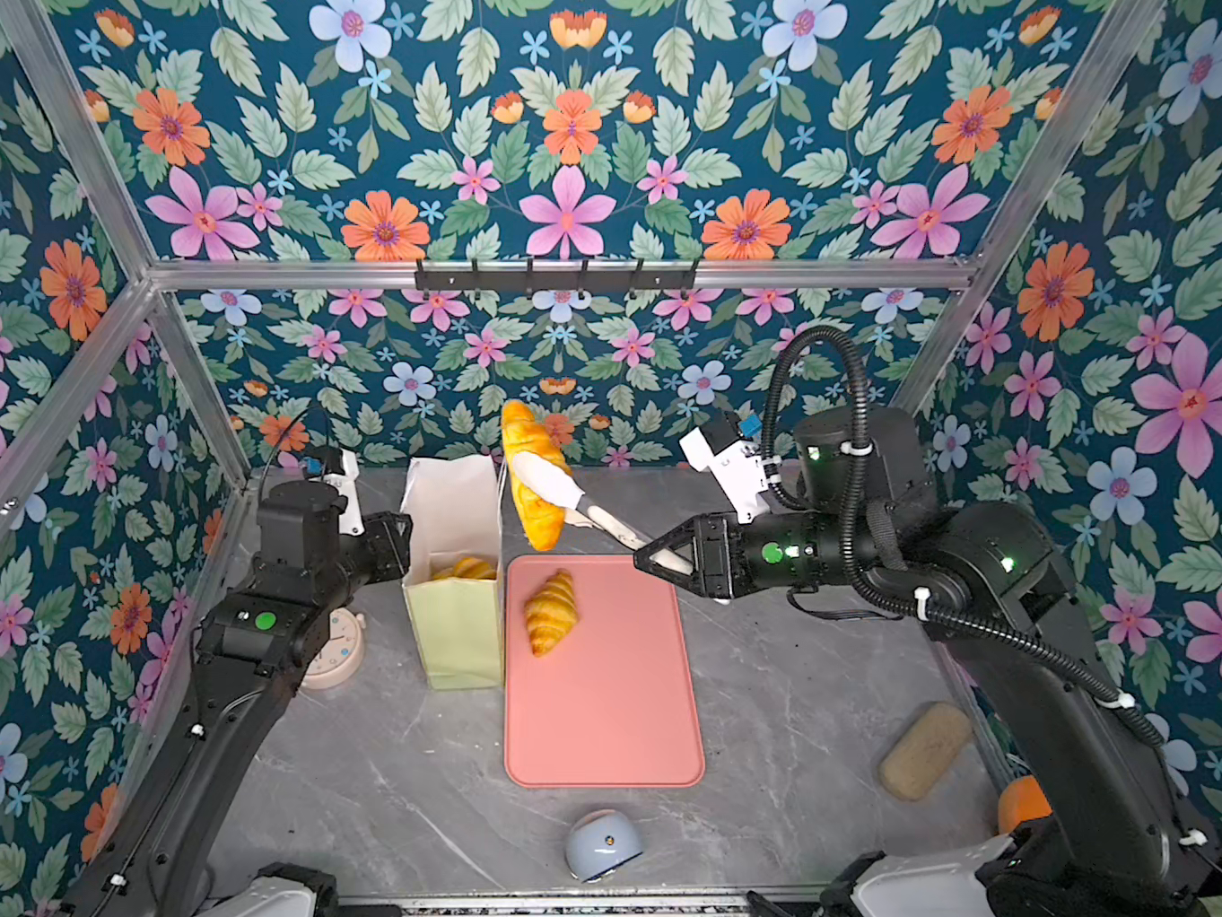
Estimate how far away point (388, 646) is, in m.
1.01
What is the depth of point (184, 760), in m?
0.44
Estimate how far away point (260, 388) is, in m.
1.12
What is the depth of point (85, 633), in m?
0.86
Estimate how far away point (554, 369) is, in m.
1.10
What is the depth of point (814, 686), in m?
0.96
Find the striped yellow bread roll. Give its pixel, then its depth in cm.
(468, 567), 95.2 cm
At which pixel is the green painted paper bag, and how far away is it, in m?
(453, 579), 0.761 m
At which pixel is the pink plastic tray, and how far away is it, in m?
(599, 693), 0.966 m
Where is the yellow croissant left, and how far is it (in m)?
(551, 609), 0.985 m
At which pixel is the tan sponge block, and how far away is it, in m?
(912, 764), 0.856 m
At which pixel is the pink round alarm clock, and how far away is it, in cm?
(336, 665), 95.1 cm
